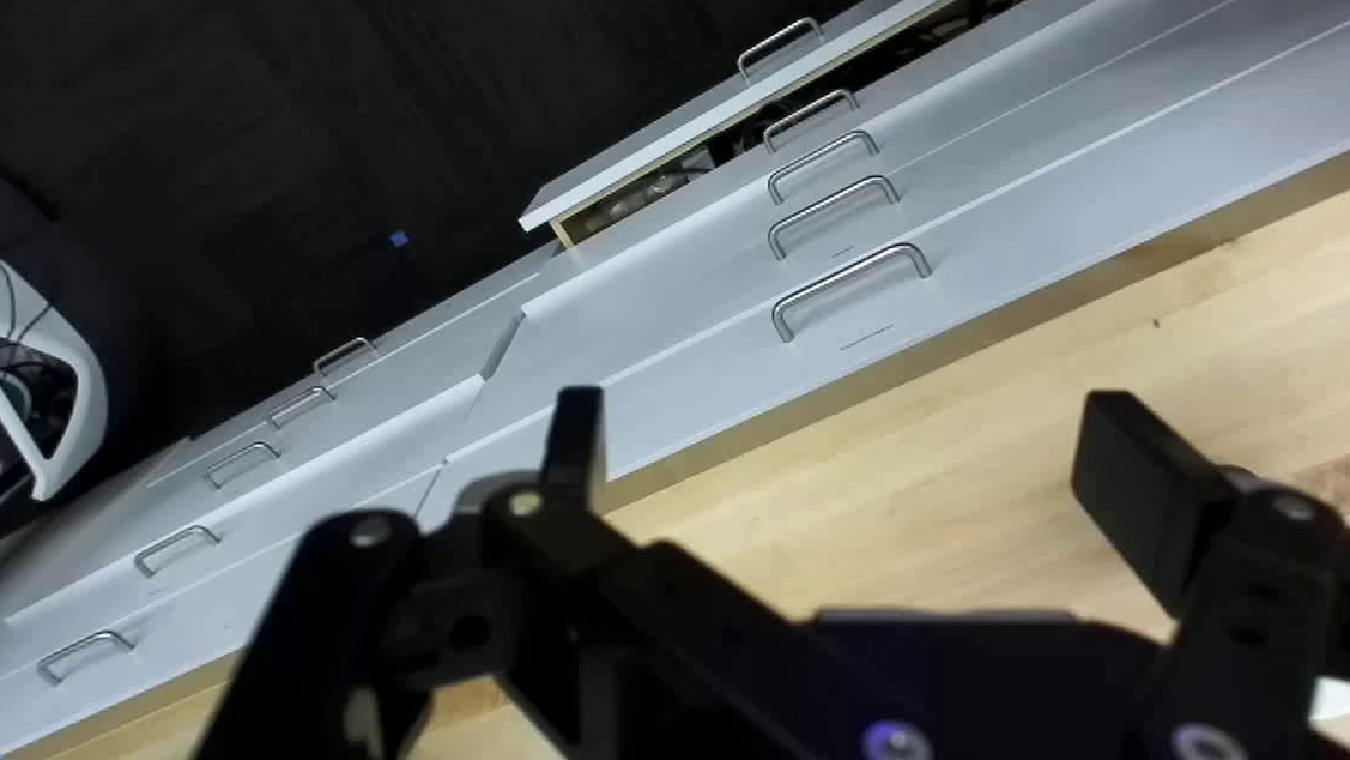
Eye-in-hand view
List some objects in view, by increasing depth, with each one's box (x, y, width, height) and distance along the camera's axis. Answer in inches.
white drawer cabinet: [6, 386, 471, 249]; 36.5 in
white drawer cabinet: [19, 247, 537, 366]; 41.6 in

